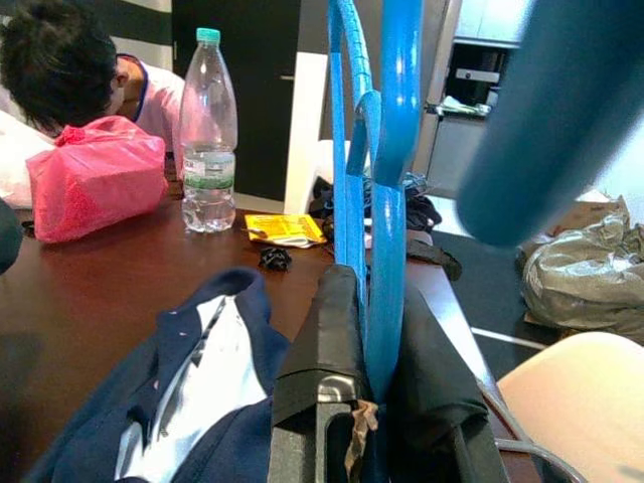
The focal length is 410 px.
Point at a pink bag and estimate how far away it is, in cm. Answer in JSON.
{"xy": [102, 178], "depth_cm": 51.2}
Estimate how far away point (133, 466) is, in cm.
21.6
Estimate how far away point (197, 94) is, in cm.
54.0
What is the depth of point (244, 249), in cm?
56.8
